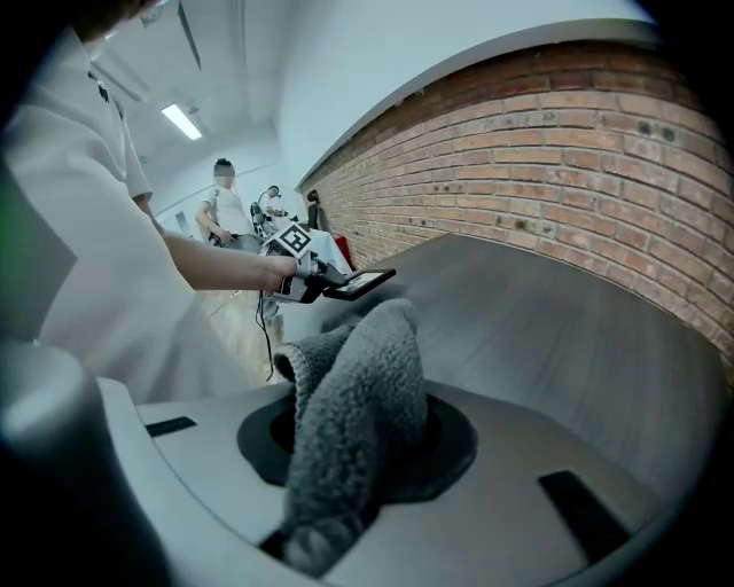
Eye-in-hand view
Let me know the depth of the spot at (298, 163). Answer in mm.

2202 mm.

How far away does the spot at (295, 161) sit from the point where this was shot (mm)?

2290 mm.

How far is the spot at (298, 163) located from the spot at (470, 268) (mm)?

2862 mm.

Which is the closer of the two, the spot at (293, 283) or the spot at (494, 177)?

The spot at (293, 283).

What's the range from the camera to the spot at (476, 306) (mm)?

349 mm.

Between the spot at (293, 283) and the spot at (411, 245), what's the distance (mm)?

937 mm.

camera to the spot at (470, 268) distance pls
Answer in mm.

480 mm.

